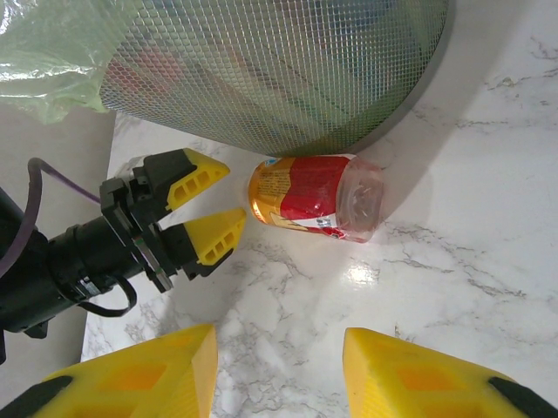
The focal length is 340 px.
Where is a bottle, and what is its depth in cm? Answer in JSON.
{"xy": [328, 195], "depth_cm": 22.0}
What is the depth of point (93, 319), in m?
0.59
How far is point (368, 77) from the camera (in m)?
0.21
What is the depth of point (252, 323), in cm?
33.1
